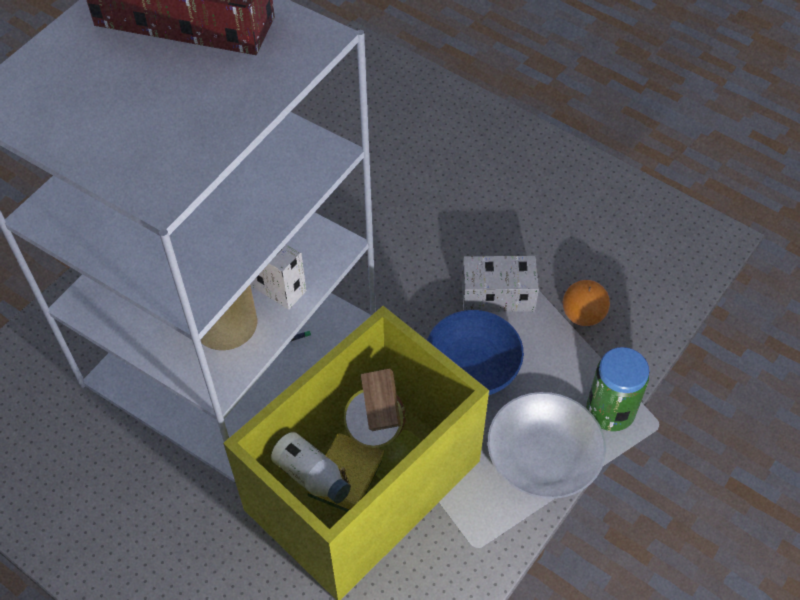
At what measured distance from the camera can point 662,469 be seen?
2533 mm

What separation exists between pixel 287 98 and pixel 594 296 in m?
0.71

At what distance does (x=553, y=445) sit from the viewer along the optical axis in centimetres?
164.7

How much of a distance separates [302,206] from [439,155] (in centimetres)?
65.2

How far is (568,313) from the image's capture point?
1.74 metres

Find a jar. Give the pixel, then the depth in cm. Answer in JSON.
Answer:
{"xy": [618, 388], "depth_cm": 155.8}

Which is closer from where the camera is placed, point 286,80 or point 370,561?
point 286,80

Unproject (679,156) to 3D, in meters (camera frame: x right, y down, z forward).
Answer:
(0.799, -0.410, 3.080)

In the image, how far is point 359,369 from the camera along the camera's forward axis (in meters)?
1.57

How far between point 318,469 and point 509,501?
1.077 feet

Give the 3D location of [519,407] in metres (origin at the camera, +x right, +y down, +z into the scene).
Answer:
(0.184, 0.166, 1.660)

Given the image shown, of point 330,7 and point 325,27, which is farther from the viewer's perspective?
point 330,7

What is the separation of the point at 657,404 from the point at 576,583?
507 millimetres

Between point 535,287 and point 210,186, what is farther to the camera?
point 535,287

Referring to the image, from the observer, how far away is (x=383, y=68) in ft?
6.94

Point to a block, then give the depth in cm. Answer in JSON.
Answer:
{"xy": [380, 400], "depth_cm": 148.8}

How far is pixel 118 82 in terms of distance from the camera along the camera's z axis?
122.6 cm

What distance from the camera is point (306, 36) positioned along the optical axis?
1267mm

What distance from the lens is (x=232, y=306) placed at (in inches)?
56.13
